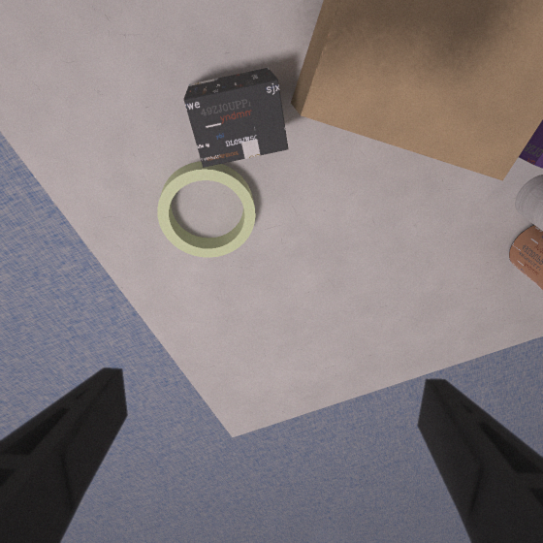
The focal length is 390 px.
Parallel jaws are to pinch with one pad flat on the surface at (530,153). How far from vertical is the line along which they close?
90°
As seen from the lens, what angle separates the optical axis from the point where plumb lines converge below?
34°
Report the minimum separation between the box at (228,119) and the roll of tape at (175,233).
17 millimeters
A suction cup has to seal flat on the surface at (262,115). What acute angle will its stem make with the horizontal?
90°
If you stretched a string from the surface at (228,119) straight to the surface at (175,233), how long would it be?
143 millimeters
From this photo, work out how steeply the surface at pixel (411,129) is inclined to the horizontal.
0°
